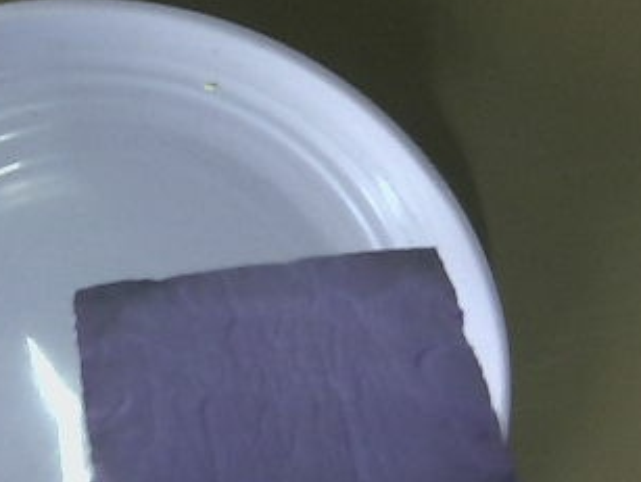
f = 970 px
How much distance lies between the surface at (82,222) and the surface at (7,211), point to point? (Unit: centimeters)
It's about 1.8 cm.

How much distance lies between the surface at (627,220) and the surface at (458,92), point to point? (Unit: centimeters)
It's about 5.8 cm.

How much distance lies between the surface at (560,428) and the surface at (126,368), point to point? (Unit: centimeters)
It's about 16.9 cm.

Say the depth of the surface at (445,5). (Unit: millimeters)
Maybe 232 mm.

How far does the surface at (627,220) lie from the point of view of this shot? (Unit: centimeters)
Estimated at 25.9 cm.

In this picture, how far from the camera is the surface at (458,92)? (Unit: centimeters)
24.0 cm from the camera.

